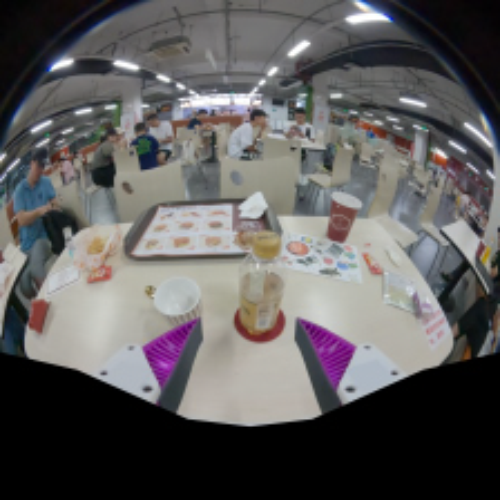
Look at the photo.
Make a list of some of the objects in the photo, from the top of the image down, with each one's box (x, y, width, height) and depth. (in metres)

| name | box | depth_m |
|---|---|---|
| beige chair | [359, 143, 18, 27] | 3.575 |
| beige chair | [308, 147, 47, 65] | 1.662 |
| beige chair | [114, 147, 27, 25] | 1.619 |
| beige chair | [368, 154, 49, 94] | 1.160 |
| beige chair | [221, 156, 76, 58] | 0.766 |
| beige chair | [114, 161, 71, 62] | 0.726 |
| red paper cup | [328, 192, 34, 51] | 0.448 |
| crumpled white napkin | [239, 192, 29, 27] | 0.591 |
| brown serving tray | [123, 199, 158, 62] | 0.536 |
| colorful printed paper sheet | [134, 205, 107, 52] | 0.528 |
| food wrapper | [74, 225, 49, 47] | 0.409 |
| clear plastic bottle | [239, 232, 49, 103] | 0.213 |
| colorful printed paper sheet | [281, 234, 81, 49] | 0.466 |
| red sauce packet | [362, 252, 22, 23] | 0.455 |
| red sauce packet | [87, 266, 25, 17] | 0.377 |
| clear plastic packet | [384, 272, 33, 40] | 0.363 |
| white paper cup | [154, 277, 47, 49] | 0.328 |
| red round coaster | [234, 310, 52, 34] | 0.311 |

